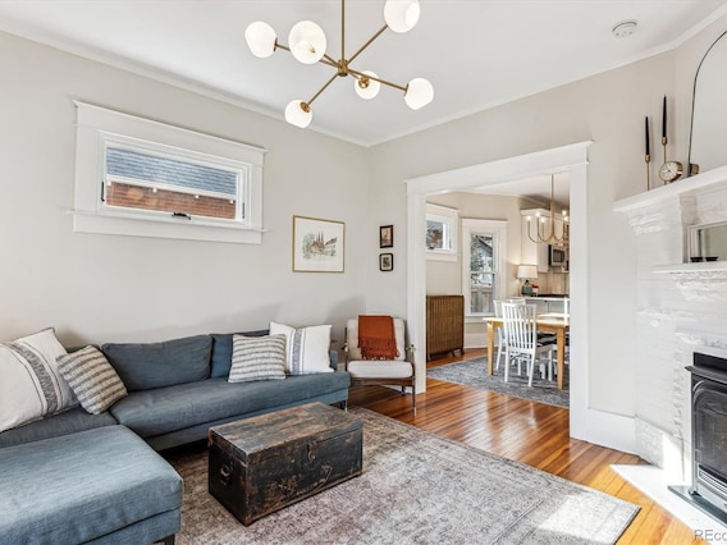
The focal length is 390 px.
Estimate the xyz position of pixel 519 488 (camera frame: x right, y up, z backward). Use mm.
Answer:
(942, -1306, -2359)

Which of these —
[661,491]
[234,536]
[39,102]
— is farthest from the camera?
[39,102]

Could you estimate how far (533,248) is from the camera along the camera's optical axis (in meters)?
7.72

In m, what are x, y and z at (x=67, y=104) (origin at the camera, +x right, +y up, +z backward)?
(-2.17, 1.23, -2.87)

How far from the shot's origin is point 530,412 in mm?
3726

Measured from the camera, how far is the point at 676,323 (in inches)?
99.0

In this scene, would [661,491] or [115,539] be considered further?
[661,491]

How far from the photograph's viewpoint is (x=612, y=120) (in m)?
3.01

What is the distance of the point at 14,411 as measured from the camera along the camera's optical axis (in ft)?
7.10

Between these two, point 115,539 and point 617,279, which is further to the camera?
point 617,279

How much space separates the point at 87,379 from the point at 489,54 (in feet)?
11.6

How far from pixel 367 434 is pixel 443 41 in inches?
119

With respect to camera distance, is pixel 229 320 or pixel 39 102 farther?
pixel 229 320

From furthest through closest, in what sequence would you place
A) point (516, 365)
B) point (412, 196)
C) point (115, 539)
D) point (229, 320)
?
point (516, 365) > point (412, 196) > point (229, 320) > point (115, 539)

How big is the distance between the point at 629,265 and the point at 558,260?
581cm

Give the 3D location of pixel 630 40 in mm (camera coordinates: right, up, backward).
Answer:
(1841, 1602, -2681)

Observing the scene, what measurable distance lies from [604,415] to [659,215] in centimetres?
154

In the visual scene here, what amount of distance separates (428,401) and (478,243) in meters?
3.95

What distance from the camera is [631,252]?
289cm

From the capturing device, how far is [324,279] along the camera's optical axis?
449 centimetres

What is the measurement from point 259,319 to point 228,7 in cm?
260

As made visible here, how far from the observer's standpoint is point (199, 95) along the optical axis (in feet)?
11.6

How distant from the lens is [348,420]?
244 cm
